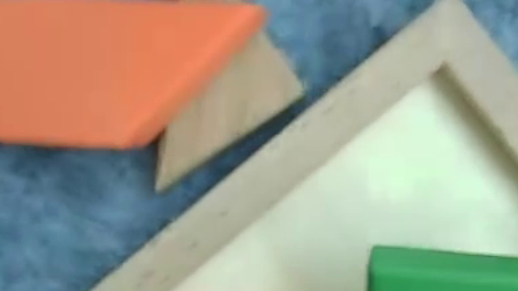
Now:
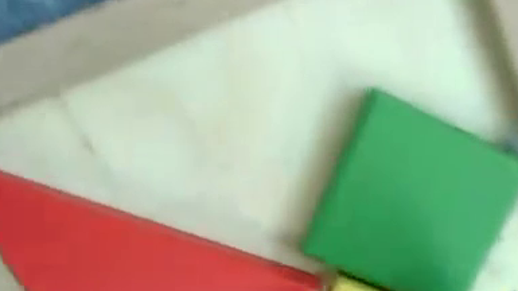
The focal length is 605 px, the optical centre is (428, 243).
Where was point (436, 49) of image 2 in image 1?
[452, 173]
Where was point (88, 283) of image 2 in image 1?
out of view
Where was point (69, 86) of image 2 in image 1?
out of view
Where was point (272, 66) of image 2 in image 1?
[313, 235]
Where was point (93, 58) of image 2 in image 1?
[161, 281]
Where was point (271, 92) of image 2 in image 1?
[317, 257]
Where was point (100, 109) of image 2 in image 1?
out of view
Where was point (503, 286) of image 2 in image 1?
out of view
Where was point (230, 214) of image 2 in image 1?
out of view
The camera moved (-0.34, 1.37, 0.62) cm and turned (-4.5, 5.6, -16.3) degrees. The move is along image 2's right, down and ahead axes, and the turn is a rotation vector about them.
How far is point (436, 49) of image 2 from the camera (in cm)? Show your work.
Same point in image 1: (452, 173)
Lens distortion: small
Corrected for the turn = (452, 173) rotated by (4.5, -5.6, 16.3) degrees = (419, 126)
Disparity in y = 126 - 49 = 77 px
Pixels from centre = 126 - 243 = -117 px
Depth = (focal length * move down - pixels from centre * move ahead) / disparity = (605 * 1.37 - (-117) * 0.62) / 77 = (828.85 - (-72.54)) / 77 = 901.39 / 77 = 11.7 cm
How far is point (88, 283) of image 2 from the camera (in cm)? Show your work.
Same point in image 1: out of view, so can't triangulate
Estimated depth: about 11.3 cm
